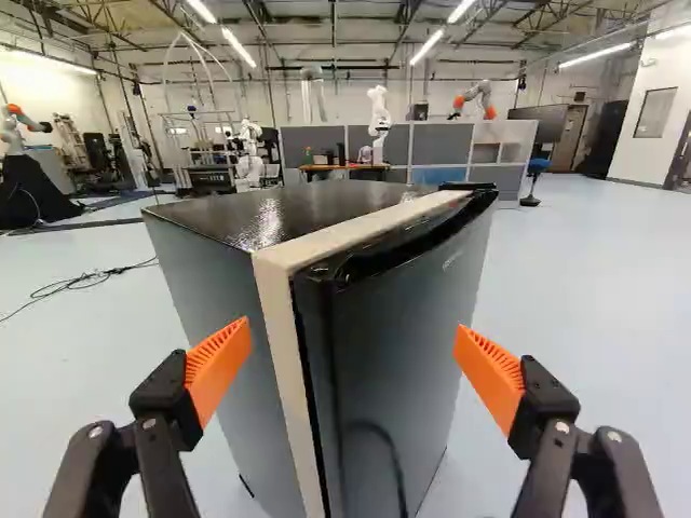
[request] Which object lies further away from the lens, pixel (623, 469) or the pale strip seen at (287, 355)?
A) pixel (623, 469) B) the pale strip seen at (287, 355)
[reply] B
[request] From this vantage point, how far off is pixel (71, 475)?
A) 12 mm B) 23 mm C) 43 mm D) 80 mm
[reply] D
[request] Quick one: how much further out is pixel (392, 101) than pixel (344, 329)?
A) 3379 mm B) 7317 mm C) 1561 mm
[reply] B
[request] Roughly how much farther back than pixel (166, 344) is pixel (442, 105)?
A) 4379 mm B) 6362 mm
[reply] B
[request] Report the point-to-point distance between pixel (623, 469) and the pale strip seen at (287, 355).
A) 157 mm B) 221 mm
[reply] B
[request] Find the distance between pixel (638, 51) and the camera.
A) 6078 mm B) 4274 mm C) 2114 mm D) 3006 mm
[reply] A
